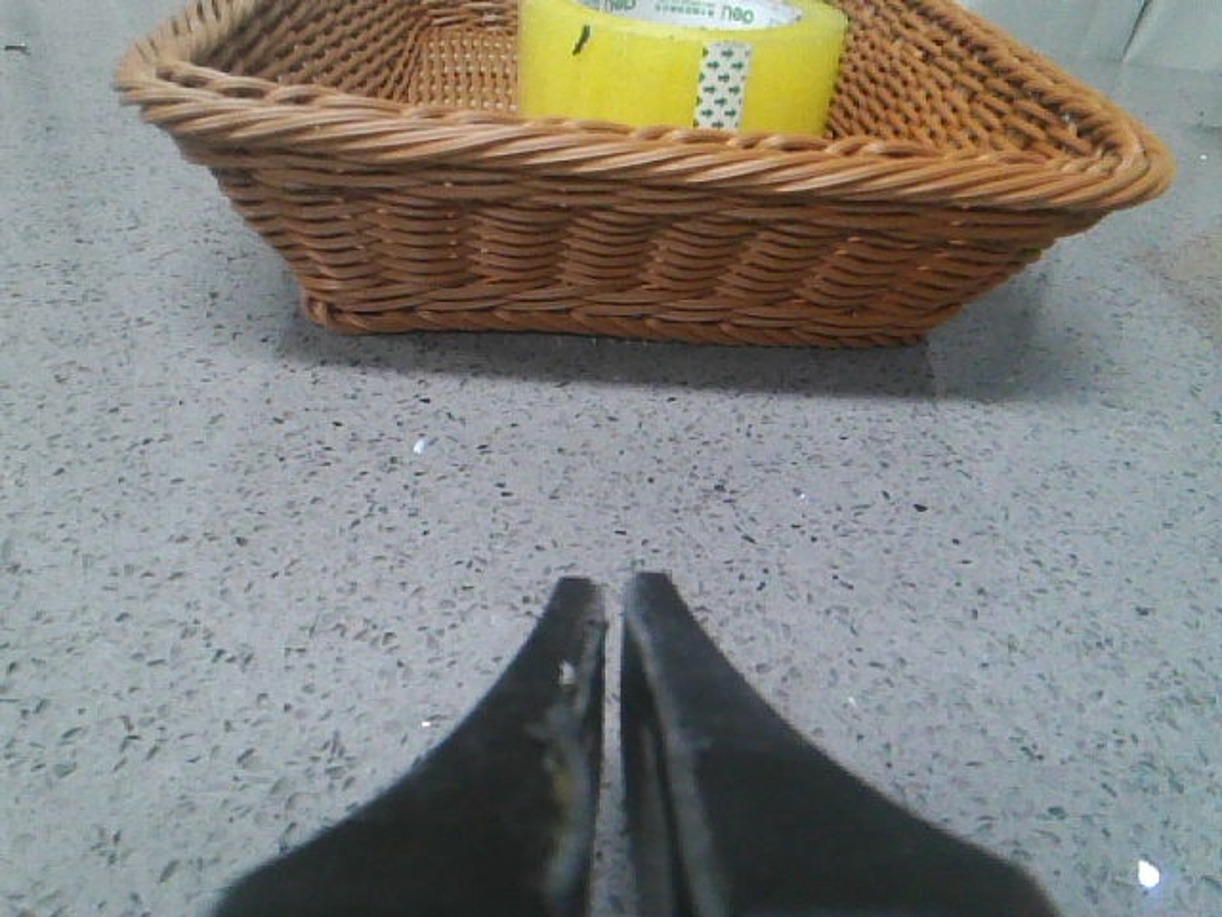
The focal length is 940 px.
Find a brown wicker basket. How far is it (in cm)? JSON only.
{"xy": [354, 125], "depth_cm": 18.7}
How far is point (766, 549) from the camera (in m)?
0.196
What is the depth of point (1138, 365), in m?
0.274
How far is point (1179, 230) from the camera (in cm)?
36.7
